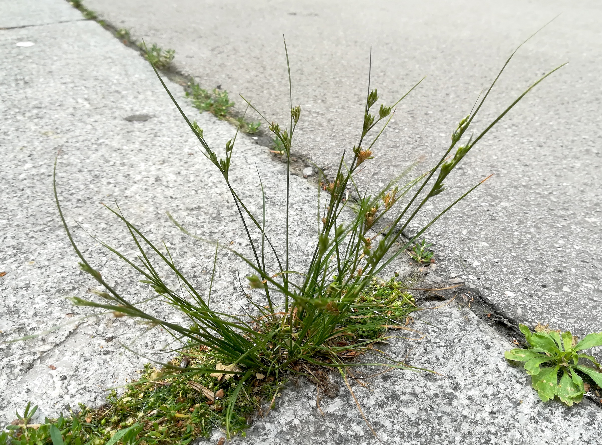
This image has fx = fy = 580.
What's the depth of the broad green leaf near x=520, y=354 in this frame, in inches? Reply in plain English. Close to 12.4 in.
